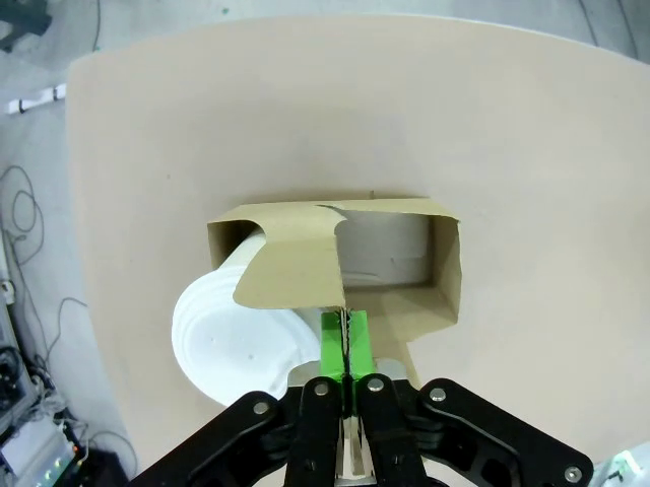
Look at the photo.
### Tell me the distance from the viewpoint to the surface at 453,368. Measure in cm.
37.5 centimeters

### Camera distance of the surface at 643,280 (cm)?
34.3 centimeters

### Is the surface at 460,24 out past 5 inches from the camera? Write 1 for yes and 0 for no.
1

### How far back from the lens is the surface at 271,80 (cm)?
31.5 centimeters

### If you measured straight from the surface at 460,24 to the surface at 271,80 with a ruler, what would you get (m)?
0.191 meters

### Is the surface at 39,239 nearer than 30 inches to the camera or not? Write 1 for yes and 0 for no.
0

